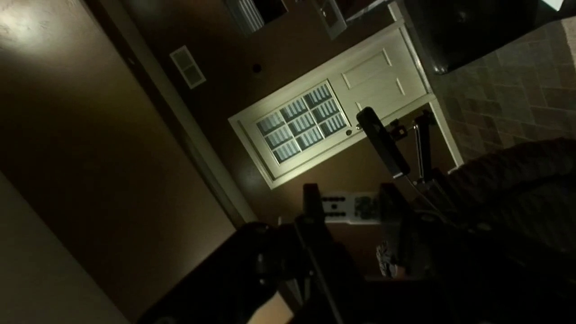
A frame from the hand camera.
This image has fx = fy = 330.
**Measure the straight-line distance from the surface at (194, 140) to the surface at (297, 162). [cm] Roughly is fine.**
111 cm.

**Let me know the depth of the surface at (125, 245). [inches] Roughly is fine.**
69 in.

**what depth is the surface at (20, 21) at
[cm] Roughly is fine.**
142 cm.

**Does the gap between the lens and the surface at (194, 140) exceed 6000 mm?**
No.

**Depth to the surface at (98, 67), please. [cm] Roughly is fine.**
151 cm.

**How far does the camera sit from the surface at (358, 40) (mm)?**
3292 mm.

